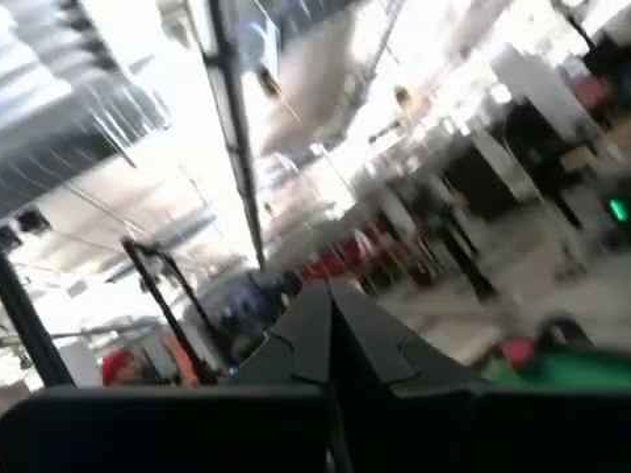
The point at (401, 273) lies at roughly 503.2 cm from the camera.
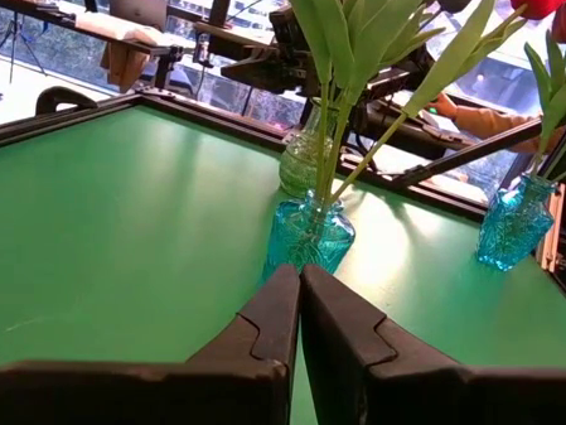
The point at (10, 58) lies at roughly 327.6 cm from the camera.
